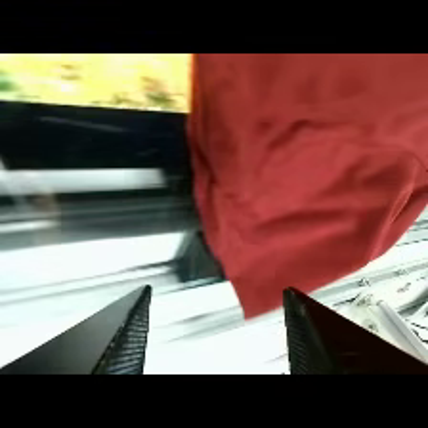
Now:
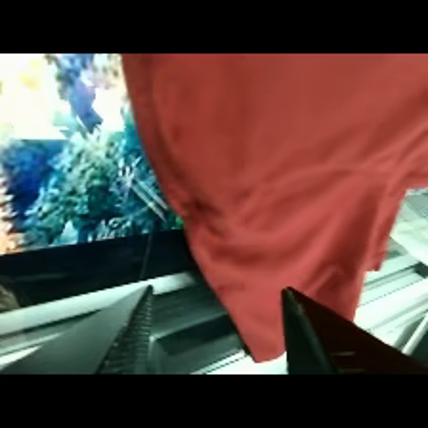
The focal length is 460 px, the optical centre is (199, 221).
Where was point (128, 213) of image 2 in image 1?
moved
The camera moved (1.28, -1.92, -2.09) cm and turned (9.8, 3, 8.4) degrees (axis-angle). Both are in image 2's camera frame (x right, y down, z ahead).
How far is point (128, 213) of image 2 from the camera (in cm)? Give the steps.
Same point in image 1: it moved, so can't triangulate
Depth by eye: about 21.4 cm
